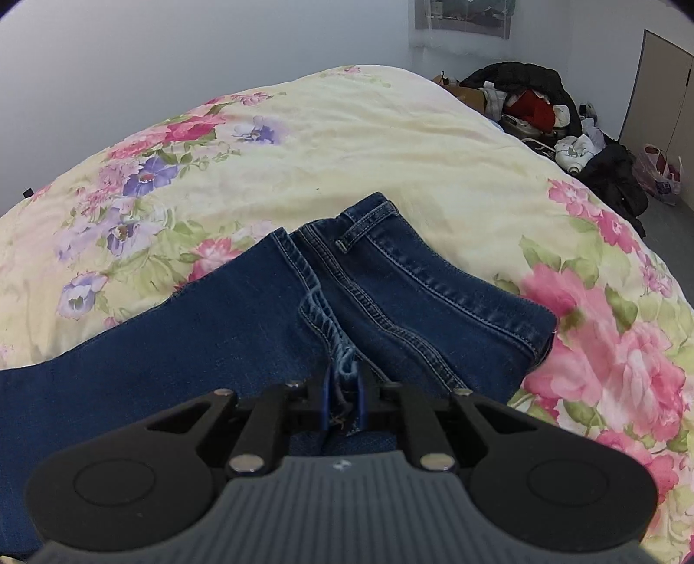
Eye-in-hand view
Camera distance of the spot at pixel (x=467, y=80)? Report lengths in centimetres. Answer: 166.9 cm
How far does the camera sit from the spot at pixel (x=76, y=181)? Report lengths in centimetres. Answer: 46.0 cm
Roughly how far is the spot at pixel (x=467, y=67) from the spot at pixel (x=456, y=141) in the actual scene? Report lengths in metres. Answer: 1.930 m
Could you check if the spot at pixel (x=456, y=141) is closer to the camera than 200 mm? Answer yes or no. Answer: no
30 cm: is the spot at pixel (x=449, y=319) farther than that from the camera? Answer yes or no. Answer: no
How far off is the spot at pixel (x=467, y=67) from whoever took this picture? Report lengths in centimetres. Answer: 165.8 cm
